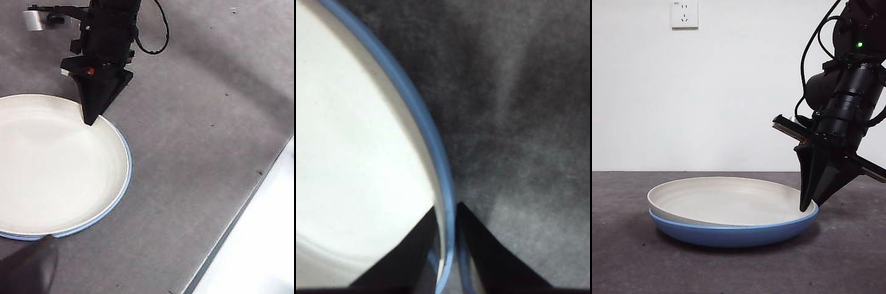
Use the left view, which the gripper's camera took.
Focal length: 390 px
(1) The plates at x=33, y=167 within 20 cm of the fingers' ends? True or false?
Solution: false
